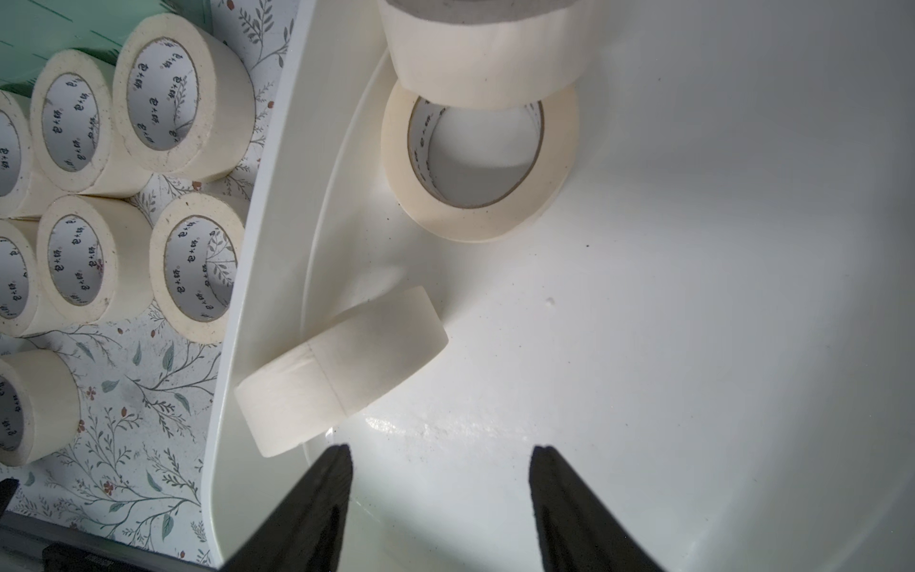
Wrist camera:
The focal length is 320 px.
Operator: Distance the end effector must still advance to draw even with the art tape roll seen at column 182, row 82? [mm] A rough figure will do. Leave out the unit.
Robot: 279
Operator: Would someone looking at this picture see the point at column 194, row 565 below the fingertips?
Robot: yes
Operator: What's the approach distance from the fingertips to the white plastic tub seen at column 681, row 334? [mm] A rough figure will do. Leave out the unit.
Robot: 102
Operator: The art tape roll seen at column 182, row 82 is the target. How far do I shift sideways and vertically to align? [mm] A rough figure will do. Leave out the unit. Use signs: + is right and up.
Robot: (-248, 110)
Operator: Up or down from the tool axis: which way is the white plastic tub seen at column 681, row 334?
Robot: down
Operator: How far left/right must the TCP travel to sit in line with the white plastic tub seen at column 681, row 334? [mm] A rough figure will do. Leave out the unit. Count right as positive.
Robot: 145
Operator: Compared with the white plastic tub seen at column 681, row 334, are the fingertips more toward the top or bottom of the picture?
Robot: bottom
